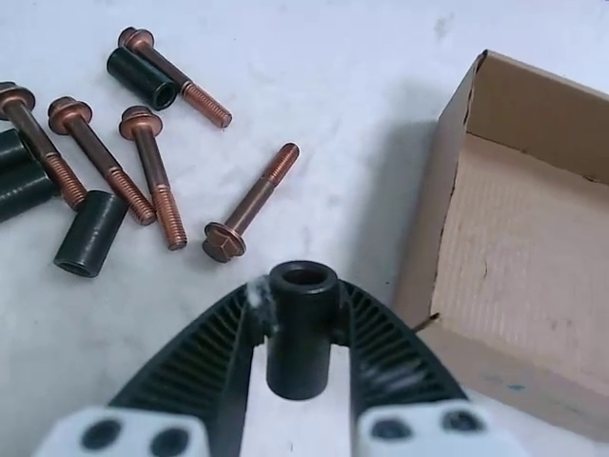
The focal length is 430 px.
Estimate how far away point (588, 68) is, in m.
0.326
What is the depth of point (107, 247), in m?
0.178
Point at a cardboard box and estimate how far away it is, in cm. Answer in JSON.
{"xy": [506, 262], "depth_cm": 22.2}
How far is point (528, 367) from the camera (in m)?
0.151
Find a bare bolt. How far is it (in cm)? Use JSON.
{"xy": [70, 116], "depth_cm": 20.6}
